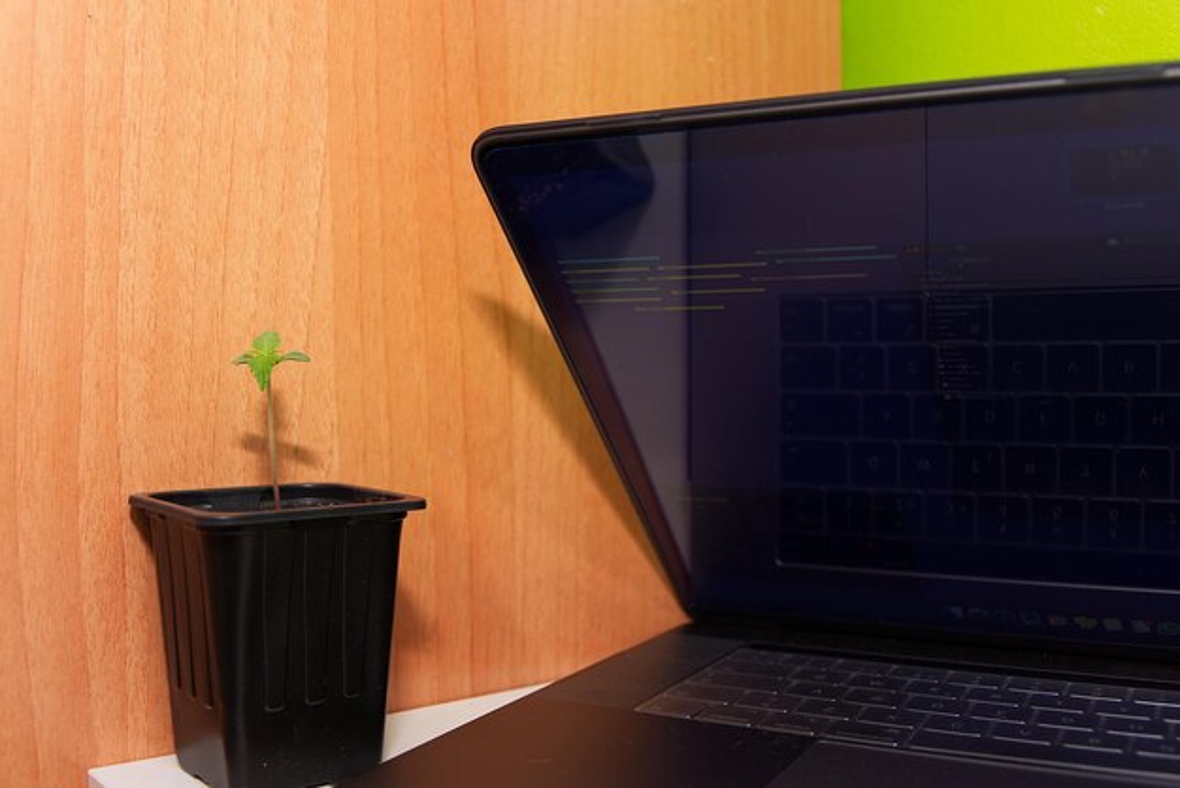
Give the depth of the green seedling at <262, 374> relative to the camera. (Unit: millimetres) About 537 millimetres
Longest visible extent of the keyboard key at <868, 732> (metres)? About 0.021 metres
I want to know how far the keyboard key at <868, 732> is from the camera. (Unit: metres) About 0.529 metres
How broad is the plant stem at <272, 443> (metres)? About 0.002 metres
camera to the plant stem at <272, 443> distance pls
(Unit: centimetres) About 54.6 centimetres
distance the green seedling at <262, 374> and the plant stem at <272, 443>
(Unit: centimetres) About 2.2 centimetres
